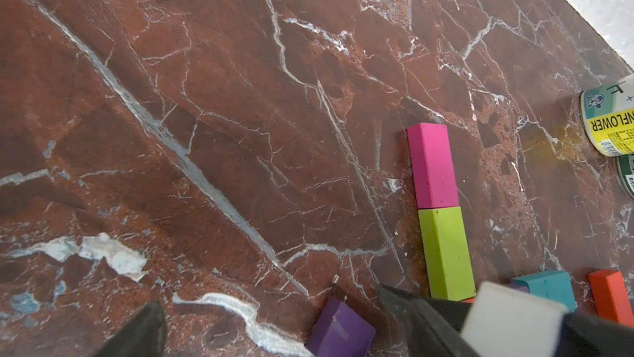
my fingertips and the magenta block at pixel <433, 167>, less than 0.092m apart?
no
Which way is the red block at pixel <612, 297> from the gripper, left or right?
Easy: right.
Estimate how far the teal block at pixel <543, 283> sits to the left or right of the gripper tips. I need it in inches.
About 8.4in right.
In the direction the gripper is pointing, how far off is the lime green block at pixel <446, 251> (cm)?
Estimated 9.2cm.
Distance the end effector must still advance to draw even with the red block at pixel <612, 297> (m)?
0.126m ahead.
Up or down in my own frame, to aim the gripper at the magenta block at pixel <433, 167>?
It's down.
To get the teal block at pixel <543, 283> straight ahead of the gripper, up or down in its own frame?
Move down.
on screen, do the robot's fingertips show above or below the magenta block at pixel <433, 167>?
In the picture, the robot's fingertips are below the magenta block at pixel <433, 167>.
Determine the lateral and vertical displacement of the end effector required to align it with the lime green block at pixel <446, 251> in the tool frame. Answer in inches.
Go 4.5in right and 2.6in down.
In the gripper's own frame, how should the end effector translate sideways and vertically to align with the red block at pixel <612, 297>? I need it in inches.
It's 12.2in right and 6.0in down in the gripper's frame.
